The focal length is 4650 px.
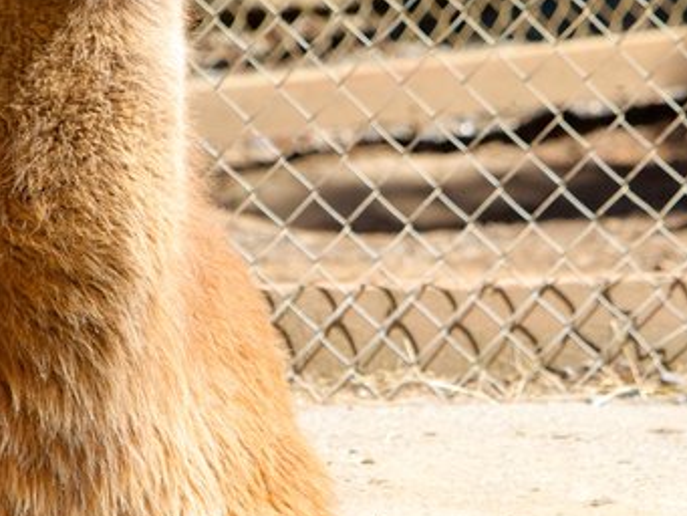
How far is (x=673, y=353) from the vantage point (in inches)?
468

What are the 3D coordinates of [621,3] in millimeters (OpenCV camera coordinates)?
(1092, -1002, 18264)

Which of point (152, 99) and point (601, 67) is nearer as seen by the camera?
point (152, 99)

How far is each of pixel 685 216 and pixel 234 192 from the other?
168cm

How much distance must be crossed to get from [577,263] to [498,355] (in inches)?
88.9

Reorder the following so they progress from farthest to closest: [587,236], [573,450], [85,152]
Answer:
1. [587,236]
2. [573,450]
3. [85,152]

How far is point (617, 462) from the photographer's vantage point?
10.4 m

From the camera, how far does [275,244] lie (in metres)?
14.4

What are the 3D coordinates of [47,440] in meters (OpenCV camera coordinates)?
(-0.47, 0.29, 7.48)

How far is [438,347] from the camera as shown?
11.7 meters

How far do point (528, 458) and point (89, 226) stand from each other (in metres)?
3.21

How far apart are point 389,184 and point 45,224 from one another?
30.2 ft

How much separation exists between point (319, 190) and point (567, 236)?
5.77ft

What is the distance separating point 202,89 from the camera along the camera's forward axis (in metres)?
14.2

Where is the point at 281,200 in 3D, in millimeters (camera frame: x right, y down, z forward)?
(-218, -201, 16309)

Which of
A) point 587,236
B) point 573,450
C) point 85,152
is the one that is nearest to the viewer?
point 85,152

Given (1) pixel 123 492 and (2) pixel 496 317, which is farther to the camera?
(2) pixel 496 317

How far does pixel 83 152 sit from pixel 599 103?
9.51m

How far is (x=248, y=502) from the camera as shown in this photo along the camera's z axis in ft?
26.1

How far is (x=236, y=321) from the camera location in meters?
8.30

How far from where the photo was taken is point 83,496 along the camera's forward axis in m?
7.55

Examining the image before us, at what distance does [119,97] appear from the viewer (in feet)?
24.6

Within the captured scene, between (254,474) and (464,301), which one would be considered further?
(464,301)
